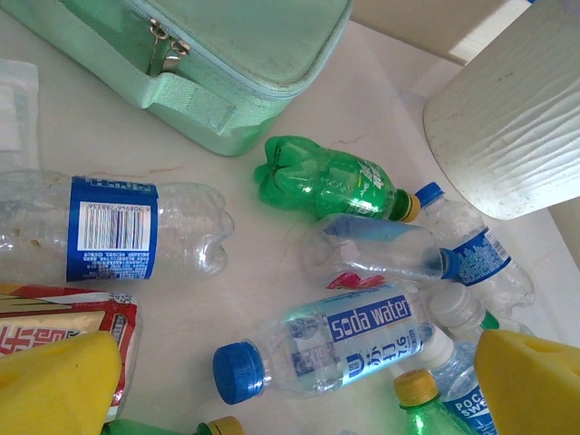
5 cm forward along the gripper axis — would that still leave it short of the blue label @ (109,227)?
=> yes
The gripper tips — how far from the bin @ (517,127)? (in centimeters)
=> 42.0
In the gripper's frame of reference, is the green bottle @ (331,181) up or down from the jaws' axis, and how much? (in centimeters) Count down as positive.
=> 2.5
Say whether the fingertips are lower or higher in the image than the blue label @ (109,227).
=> lower
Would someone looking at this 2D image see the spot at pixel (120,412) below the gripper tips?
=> yes
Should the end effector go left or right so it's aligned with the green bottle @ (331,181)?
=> right
